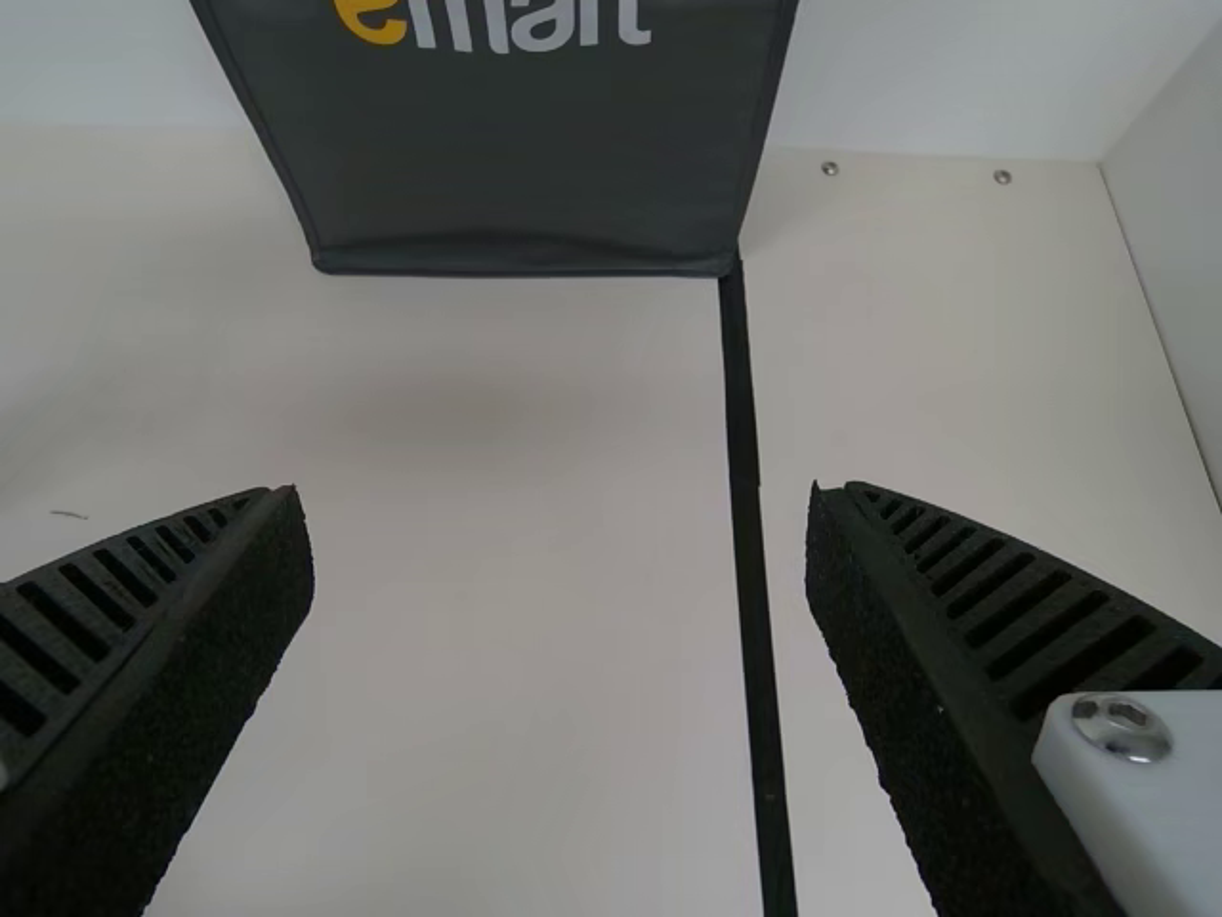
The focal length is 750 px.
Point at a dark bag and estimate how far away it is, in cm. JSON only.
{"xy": [443, 134], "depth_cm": 41.4}
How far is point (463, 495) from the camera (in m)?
0.460
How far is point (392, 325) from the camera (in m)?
0.510
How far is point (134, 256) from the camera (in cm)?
52.5
